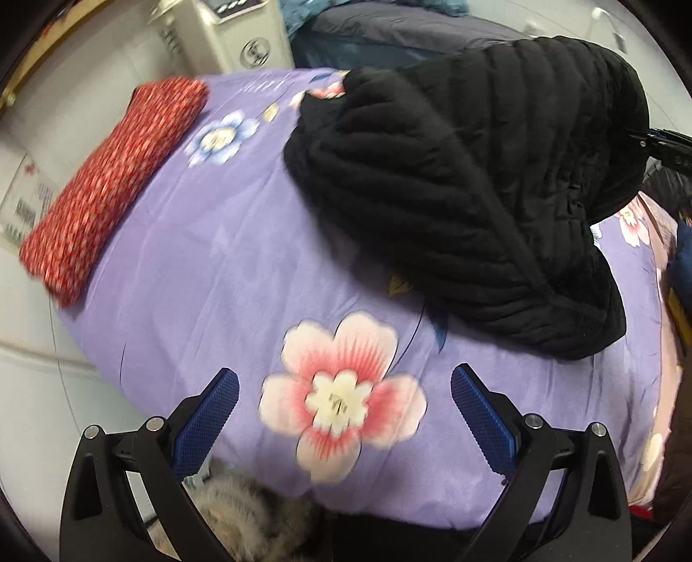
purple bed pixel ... (208, 277)
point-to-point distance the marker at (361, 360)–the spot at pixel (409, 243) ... no marker in view
